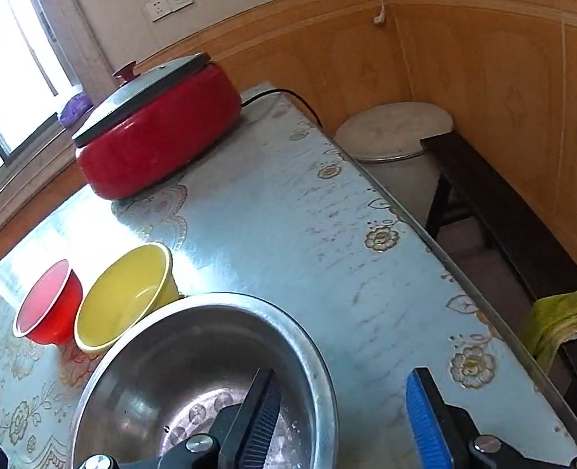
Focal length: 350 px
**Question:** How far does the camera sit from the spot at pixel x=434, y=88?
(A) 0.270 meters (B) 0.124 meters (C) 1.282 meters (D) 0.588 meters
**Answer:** C

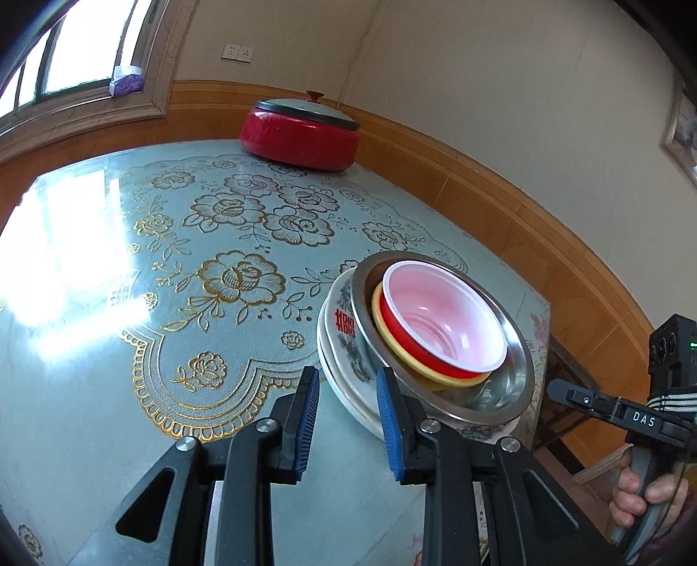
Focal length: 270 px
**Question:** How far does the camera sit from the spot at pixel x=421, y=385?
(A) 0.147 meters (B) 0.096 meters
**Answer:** A

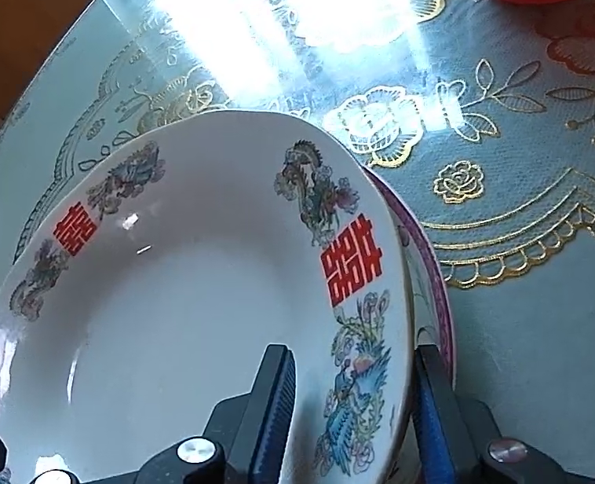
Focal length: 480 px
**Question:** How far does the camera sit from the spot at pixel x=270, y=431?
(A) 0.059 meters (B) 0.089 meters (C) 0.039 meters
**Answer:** B

